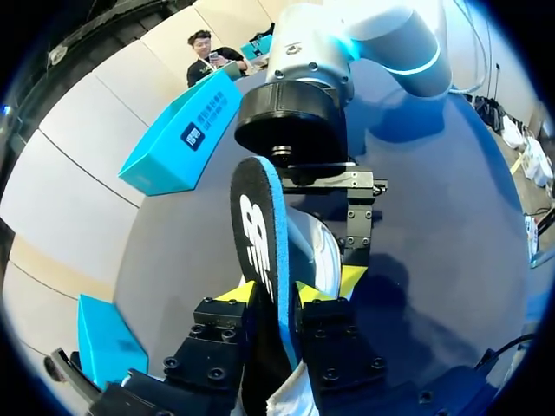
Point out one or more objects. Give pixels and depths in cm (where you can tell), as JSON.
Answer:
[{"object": "insole", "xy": [261, 217]}, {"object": "white shoe", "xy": [320, 253], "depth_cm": 11.3}]

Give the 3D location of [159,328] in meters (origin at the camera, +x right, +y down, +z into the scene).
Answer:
(-0.227, 0.229, 0.251)

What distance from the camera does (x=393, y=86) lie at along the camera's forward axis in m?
0.280

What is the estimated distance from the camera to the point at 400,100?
0.253 meters

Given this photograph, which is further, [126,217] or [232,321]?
[126,217]

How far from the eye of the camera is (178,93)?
1699 millimetres

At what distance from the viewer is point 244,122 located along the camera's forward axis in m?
0.094

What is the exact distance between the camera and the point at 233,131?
1.434ft

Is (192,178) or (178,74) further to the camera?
(178,74)

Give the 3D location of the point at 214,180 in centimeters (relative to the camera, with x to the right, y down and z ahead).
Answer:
(-12.8, -6.6, 36.6)

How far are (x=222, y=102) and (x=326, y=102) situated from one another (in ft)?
1.519

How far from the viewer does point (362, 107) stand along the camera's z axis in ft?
0.933

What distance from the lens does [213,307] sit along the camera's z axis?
7.9 centimetres

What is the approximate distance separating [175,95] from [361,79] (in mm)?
2271

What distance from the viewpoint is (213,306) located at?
3.14 inches

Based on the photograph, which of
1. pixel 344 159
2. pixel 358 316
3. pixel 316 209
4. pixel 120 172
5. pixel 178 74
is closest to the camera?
pixel 344 159

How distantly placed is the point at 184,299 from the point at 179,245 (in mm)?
109

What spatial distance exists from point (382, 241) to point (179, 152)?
1.313 ft
